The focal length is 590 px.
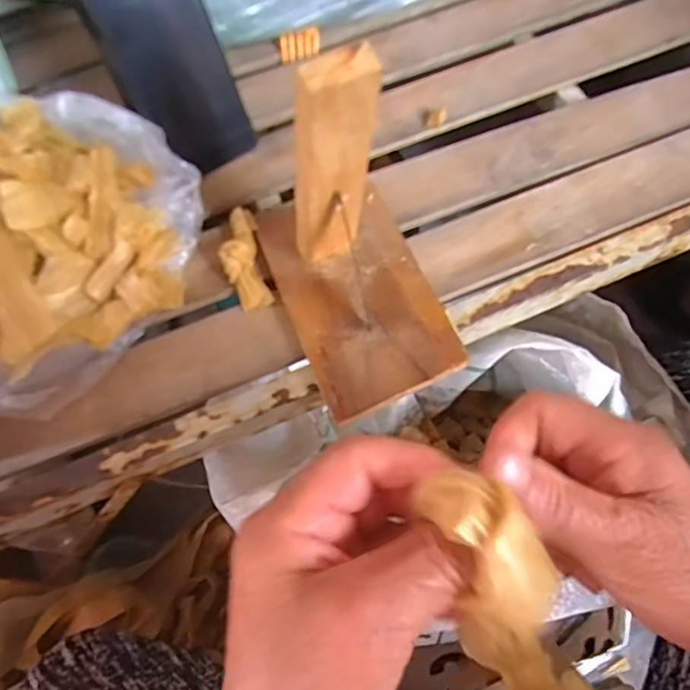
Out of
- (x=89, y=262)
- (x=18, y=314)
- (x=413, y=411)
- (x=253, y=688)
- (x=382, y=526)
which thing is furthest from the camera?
(x=413, y=411)

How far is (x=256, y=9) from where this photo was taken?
1.680ft

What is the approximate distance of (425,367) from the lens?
39.3 centimetres

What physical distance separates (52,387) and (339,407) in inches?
7.98

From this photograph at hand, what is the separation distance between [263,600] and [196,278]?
309 mm

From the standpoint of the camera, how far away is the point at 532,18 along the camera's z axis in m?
0.562

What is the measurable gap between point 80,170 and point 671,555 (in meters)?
0.427

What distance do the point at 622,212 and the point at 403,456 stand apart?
0.352 meters

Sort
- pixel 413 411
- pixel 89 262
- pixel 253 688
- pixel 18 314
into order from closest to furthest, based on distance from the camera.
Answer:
pixel 253 688 → pixel 18 314 → pixel 89 262 → pixel 413 411

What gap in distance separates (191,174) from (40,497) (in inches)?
9.66

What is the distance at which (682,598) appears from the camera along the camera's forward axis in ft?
0.632

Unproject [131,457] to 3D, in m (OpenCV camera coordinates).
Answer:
(-0.141, 0.074, 0.387)

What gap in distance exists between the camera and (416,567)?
175mm

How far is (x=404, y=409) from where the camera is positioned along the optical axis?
1.737 feet

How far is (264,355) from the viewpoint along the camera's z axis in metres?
0.416

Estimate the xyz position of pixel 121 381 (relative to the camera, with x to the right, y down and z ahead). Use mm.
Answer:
(-157, 25, 413)

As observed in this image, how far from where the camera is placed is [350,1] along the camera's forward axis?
52.3cm

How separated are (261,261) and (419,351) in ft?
0.450

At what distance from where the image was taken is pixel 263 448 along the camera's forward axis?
48.7cm

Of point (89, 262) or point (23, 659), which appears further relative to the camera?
point (23, 659)

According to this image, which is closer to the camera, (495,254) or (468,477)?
(468,477)

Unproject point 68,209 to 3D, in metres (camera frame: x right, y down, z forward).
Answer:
(-0.197, -0.097, 0.420)

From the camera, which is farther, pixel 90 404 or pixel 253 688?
pixel 90 404
